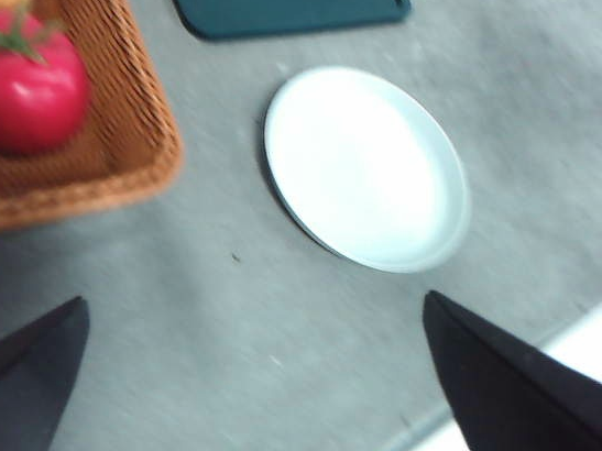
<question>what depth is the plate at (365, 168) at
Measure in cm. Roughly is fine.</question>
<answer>43 cm.</answer>
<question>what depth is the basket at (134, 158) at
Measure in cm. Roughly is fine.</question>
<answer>32 cm.</answer>
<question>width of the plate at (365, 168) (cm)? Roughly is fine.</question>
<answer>20 cm.</answer>
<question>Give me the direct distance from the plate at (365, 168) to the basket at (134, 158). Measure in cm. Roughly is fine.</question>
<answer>20 cm.</answer>
